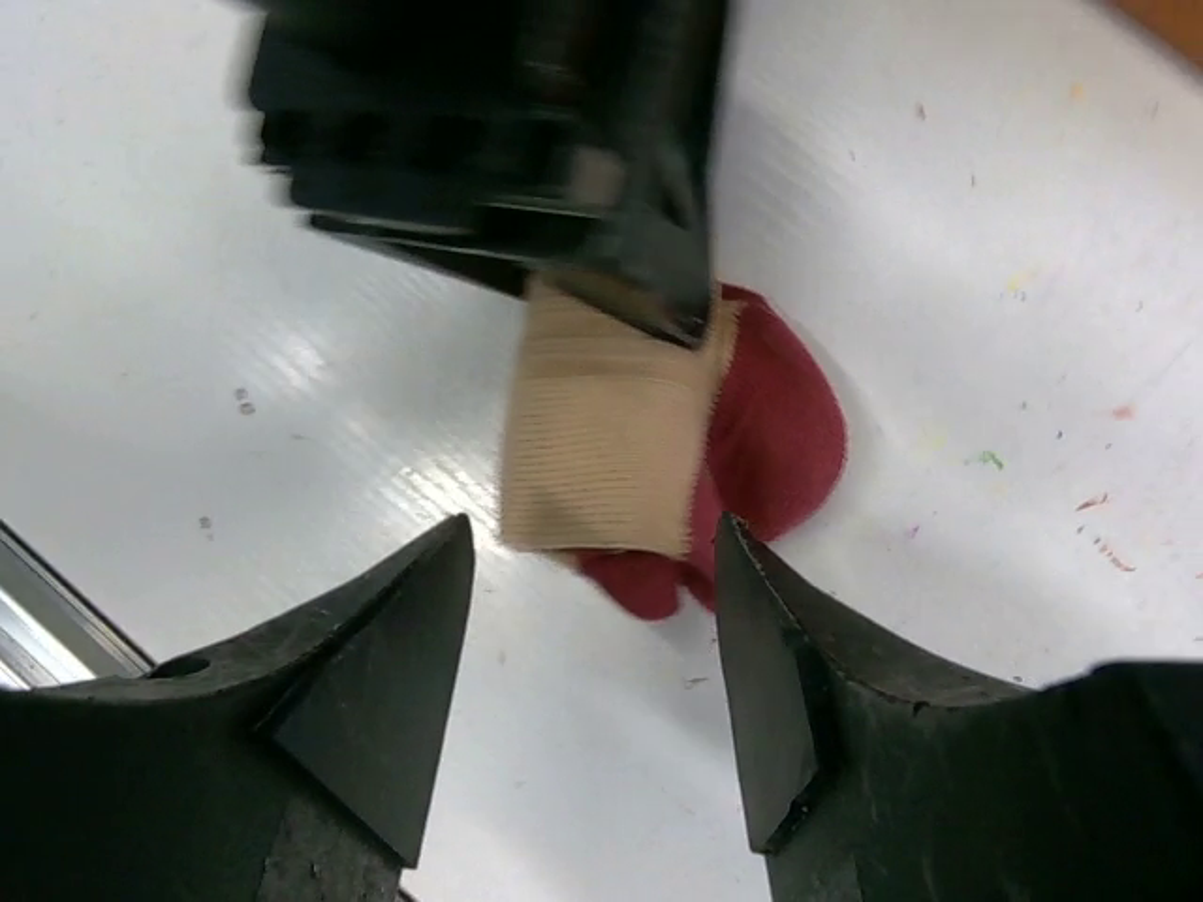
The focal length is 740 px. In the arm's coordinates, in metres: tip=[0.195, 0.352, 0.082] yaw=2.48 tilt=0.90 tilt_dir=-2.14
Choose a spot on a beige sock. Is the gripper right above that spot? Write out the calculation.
Beige sock: at (608, 418)
Spot straight below the gripper: (605, 530)
Error right in the picture: about 0.001 m
Error up in the picture: about 0.025 m
Picture right, in the arm's axes = (cos(yaw), sin(yaw)) = (cos(2.48), sin(2.48)) = (-0.789, 0.614)
Picture up, in the arm's axes = (-sin(yaw), cos(yaw)) = (-0.614, -0.789)
Move = error right * picture right + error up * picture up = 0.001 * (-0.789, 0.614) + 0.025 * (-0.614, -0.789) = (-0.016, -0.019) m
Target = tip + move = (0.195, 0.352) + (-0.016, -0.019) = (0.179, 0.333) m
Distance to move = sqrt((-0.016)^2 + (-0.019)^2) = 0.025 m
Lined up (within 0.02 m)? 0.025 >= 0.02, so no
